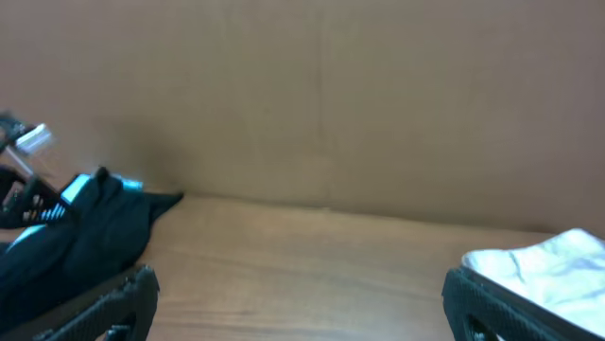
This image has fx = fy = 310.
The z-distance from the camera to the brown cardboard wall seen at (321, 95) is 525 mm.
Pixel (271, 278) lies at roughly 600 mm from the camera.
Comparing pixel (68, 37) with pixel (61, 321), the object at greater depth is pixel (68, 37).
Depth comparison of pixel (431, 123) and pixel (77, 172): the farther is pixel (77, 172).
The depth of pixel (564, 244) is 467 mm.
